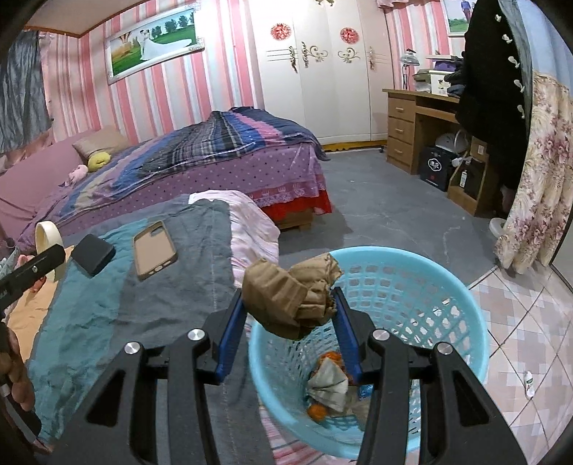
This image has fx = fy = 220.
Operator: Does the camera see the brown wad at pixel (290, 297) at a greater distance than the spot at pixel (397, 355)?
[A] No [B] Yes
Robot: [B]
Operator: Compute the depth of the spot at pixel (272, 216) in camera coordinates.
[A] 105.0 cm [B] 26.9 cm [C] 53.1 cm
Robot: [A]
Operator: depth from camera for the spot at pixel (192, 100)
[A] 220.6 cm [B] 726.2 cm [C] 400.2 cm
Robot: [A]
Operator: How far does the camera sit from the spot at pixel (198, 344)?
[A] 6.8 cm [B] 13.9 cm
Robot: [A]
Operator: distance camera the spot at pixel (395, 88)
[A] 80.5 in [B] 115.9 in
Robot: [A]
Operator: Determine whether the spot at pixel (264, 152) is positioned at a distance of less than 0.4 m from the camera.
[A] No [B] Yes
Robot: [A]
